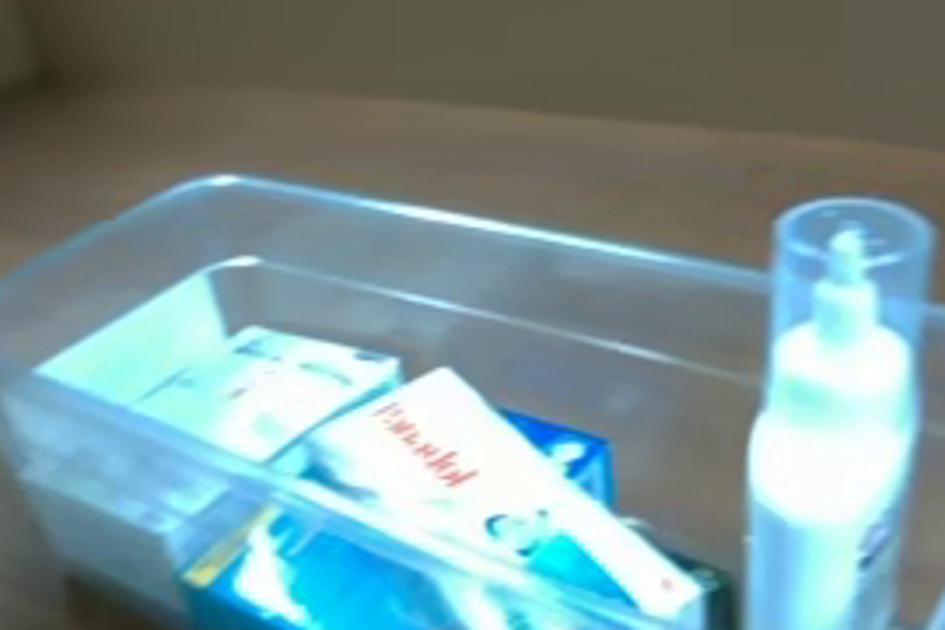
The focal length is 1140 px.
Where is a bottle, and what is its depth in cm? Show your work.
Location: (831, 540)
Opposite edges: (752, 437), (915, 458)
Size in pixels = √((915 - 752)² + (458 - 437)²) = 164 px
True size ≈ 3.5 cm
Distance from the camera = focal length × true size / size in pixels = 1140 × 3.5 / 164 = 24.3 cm
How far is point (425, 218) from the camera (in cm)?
37.6
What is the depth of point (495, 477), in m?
0.307
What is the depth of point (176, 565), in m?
0.332
